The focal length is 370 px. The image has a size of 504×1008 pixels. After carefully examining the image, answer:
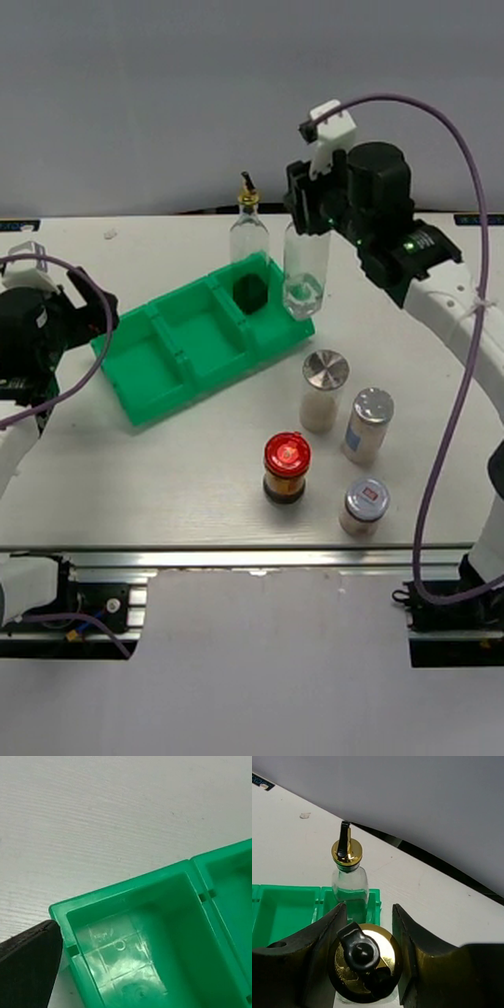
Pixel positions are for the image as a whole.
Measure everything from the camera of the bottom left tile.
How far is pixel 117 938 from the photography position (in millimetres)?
341

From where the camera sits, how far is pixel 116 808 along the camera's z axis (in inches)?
15.38

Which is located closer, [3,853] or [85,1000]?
[85,1000]

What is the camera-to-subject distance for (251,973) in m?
0.28

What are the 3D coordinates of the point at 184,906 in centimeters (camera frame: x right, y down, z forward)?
(5.1, 2.1, 31.1)

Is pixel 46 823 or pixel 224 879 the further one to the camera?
pixel 224 879

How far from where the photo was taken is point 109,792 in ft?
1.29

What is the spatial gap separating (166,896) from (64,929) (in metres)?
0.11

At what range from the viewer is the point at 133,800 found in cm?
40.0

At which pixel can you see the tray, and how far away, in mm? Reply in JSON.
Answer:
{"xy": [126, 896], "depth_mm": 288}

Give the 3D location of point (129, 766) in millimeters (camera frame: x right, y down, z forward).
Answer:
(5, -129, 413)

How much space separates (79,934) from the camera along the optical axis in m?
0.33

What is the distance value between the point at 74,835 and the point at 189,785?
15.4cm

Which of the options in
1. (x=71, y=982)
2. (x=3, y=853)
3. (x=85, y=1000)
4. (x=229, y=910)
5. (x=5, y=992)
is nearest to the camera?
(x=5, y=992)

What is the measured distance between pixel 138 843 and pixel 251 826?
0.15m

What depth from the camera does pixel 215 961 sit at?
0.969 feet

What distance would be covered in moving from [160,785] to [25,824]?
0.15 m

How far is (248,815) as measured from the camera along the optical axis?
17.27 inches
